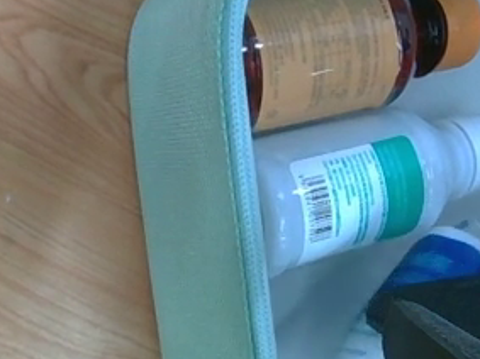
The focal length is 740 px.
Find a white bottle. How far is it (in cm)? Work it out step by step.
Pixel: (363, 175)
Opposite edges: (359, 115), (397, 236)
Apparent size = √((397 - 359)² + (236 - 115)²) = 127 px
True size ≈ 4.1 cm
Distance = focal length × true size / apparent size = 740 × 4.1 / 127 = 23.9 cm
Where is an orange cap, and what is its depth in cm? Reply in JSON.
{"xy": [458, 0], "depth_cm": 24.2}
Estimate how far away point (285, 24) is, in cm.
21.0
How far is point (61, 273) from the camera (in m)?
0.247
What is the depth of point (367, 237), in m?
0.233
